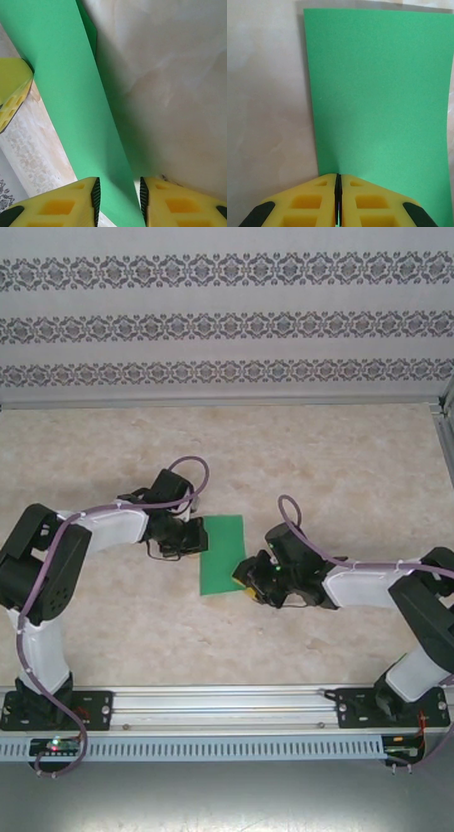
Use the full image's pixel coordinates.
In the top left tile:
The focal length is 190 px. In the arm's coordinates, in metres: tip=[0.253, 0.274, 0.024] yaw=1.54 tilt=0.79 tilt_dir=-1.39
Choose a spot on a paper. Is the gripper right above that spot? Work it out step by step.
Paper: pixel (71, 92)
Going straight down, the gripper lands at: (135, 172)
Offset right in the picture ~ -0.054 m
Offset up in the picture ~ 0.026 m
Picture right, in the arm's axes = (cos(yaw), sin(yaw)) = (cos(1.54), sin(1.54)) = (0.031, 1.000)
Picture up, in the arm's axes = (-sin(yaw), cos(yaw)) = (-1.000, 0.031)
Move = offset right * picture right + offset up * picture up = -0.054 * (0.031, 1.000) + 0.026 * (-1.000, 0.031) = (-0.028, -0.053) m
Target = tip + move = (0.253, 0.274) + (-0.028, -0.053) = (0.225, 0.221) m
Distance to move = sqrt((-0.028)**2 + (-0.053)**2) = 0.060 m
Lined up (within 0.02 m)? 0.060 >= 0.02, so no
